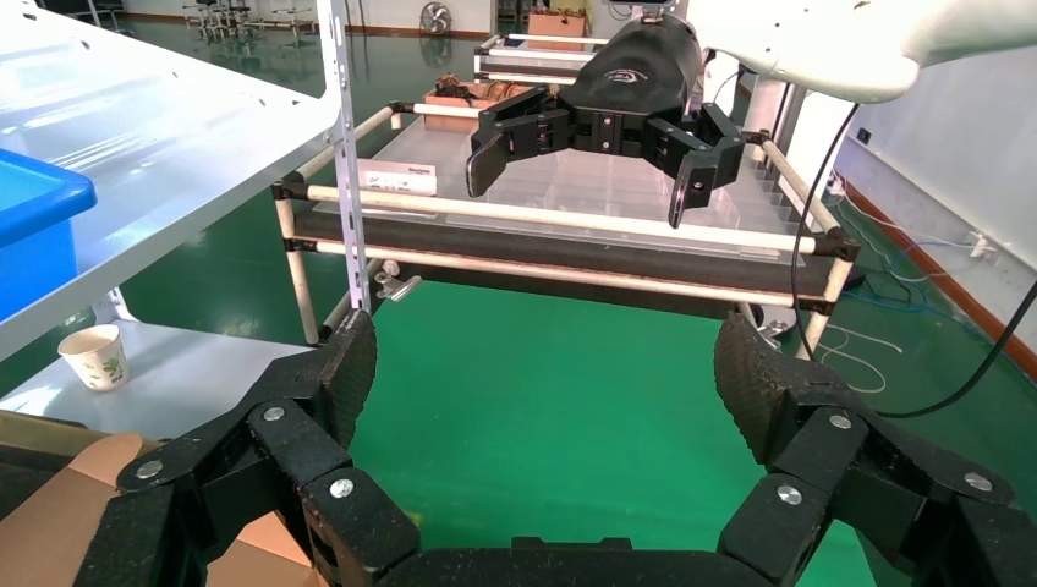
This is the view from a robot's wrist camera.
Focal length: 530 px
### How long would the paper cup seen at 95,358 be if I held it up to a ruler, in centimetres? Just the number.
9.3

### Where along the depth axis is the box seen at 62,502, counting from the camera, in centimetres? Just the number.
40.2

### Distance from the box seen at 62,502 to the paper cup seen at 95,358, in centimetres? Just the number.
43.0

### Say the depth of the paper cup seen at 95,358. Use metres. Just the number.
0.745

